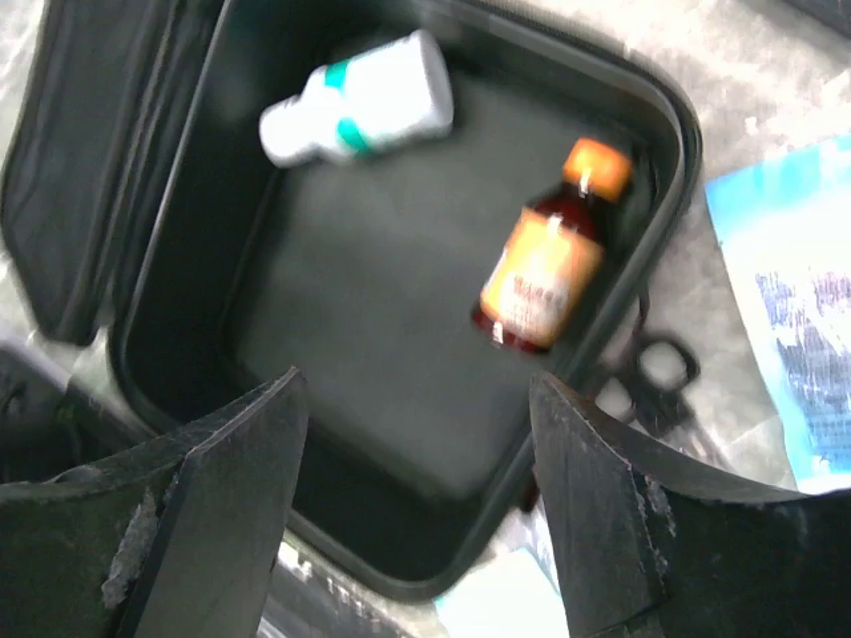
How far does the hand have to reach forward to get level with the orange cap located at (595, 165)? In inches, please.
Approx. 4.8 in.

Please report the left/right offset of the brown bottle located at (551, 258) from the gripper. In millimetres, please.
57 mm right.

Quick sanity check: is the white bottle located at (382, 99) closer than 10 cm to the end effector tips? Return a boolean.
False

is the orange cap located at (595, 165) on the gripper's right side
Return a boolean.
True

